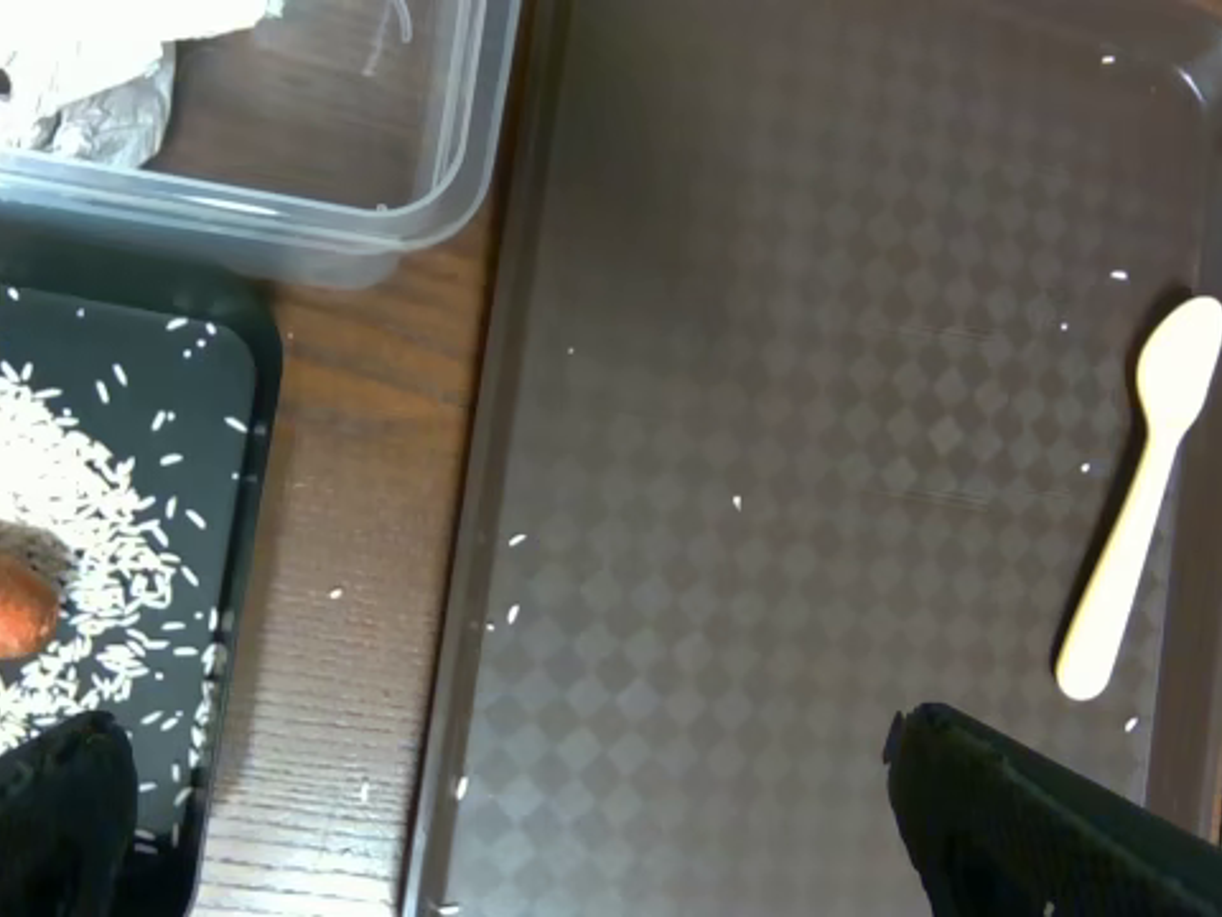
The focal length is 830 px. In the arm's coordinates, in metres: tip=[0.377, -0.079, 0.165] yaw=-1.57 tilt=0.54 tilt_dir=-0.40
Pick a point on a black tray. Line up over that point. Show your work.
Black tray: at (105, 296)
Where the gripper would land: (378, 584)
Gap right in the picture: about -0.082 m
Gap up in the picture: about 0.086 m
Picture right, in the arm's axes = (cos(yaw), sin(yaw)) = (cos(-1.57), sin(-1.57)) = (0.001, -1.000)
Picture up, in the arm's axes = (-sin(yaw), cos(yaw)) = (1.000, 0.001)
Move = gap right * picture right + gap up * picture up = -0.082 * (0.001, -1.000) + 0.086 * (1.000, 0.001) = (0.086, 0.082) m
New position = tip + move = (0.377, -0.079) + (0.086, 0.082) = (0.463, 0.003) m
Length of the move = sqrt(0.086^2 + 0.082^2) = 0.119 m
Lined up to begin with (within 0.02 m)? 0.119 >= 0.02, so no
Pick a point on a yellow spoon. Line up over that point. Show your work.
Yellow spoon: at (1187, 342)
Where the gripper would land: (378, 584)
Gap right in the picture: about 0.306 m
Gap up in the picture: about 0.089 m
Picture right, in the arm's axes = (cos(yaw), sin(yaw)) = (cos(-1.57), sin(-1.57)) = (0.001, -1.000)
Picture up, in the arm's axes = (-sin(yaw), cos(yaw)) = (1.000, 0.001)
Move = gap right * picture right + gap up * picture up = 0.306 * (0.001, -1.000) + 0.089 * (1.000, 0.001) = (0.089, -0.306) m
New position = tip + move = (0.377, -0.079) + (0.089, -0.306) = (0.466, -0.385) m
Length of the move = sqrt(0.089^2 + (-0.306)^2) = 0.319 m
Lined up to begin with (within 0.02 m)? 0.319 >= 0.02, so no
